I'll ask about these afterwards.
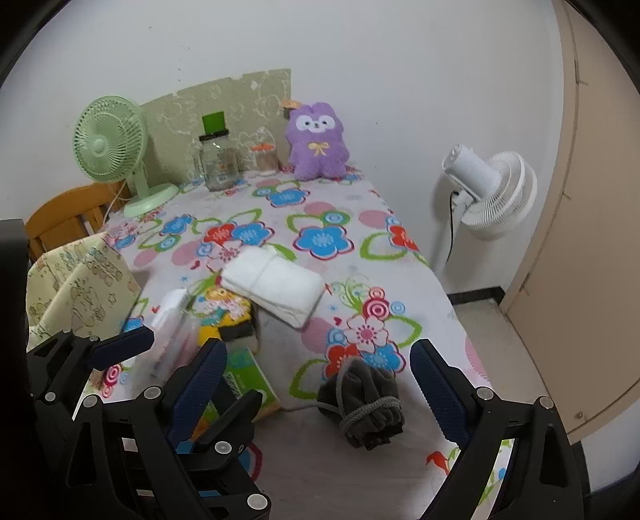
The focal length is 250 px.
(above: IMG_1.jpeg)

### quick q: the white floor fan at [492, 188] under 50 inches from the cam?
yep

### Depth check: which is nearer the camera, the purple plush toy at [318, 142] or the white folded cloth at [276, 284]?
white folded cloth

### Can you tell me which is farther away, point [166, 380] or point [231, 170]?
point [231, 170]

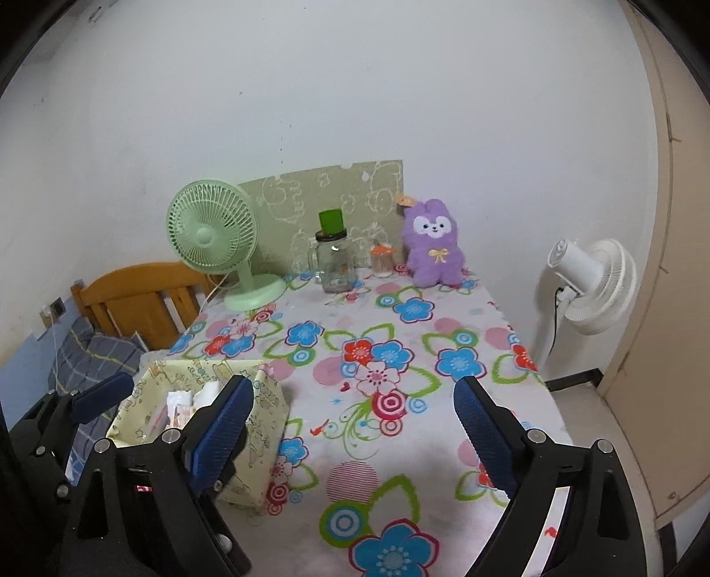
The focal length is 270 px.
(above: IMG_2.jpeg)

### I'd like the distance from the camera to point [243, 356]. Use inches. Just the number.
18.7

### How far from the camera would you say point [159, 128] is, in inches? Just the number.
20.8

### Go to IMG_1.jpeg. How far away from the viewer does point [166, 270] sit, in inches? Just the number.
11.9

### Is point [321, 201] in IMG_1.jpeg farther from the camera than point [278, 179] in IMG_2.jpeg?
nope

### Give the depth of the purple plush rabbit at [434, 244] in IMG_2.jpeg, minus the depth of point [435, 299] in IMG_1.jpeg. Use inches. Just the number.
13.5

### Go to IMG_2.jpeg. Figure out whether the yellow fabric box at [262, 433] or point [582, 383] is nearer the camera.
yellow fabric box at [262, 433]

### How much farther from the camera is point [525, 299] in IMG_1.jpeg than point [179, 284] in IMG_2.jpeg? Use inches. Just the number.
5.2

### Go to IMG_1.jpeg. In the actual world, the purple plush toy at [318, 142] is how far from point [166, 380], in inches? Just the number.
20.3

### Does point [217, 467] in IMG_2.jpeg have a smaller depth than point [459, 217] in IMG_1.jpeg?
yep

